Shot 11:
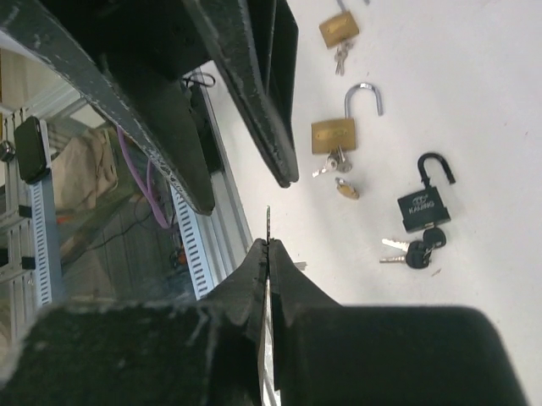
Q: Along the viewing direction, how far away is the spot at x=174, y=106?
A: approximately 154 mm
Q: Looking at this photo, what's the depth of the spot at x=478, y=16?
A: approximately 483 mm
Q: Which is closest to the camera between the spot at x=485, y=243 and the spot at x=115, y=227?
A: the spot at x=485, y=243
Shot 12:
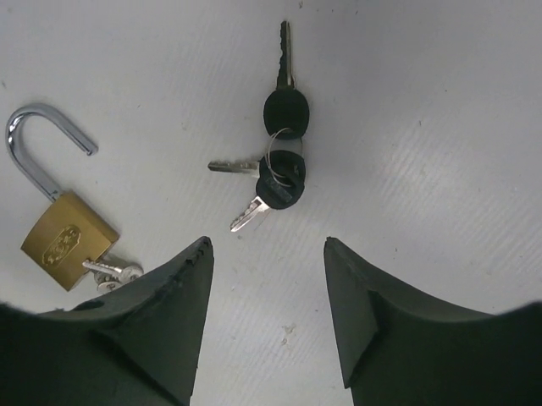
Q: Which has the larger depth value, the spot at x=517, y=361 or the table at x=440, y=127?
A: the table at x=440, y=127
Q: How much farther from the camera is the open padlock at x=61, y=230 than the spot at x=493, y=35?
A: approximately 75 mm
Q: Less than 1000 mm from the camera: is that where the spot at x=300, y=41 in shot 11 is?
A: yep
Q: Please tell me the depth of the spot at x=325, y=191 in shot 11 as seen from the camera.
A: approximately 510 mm
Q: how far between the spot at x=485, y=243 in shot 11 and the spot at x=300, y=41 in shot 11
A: approximately 443 mm
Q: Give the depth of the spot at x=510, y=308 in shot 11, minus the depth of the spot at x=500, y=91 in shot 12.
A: 225 mm
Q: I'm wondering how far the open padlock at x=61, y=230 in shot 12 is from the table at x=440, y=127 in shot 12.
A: approximately 261 mm
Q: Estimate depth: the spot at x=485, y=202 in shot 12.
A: approximately 190 mm
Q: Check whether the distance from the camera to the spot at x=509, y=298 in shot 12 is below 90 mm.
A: nope
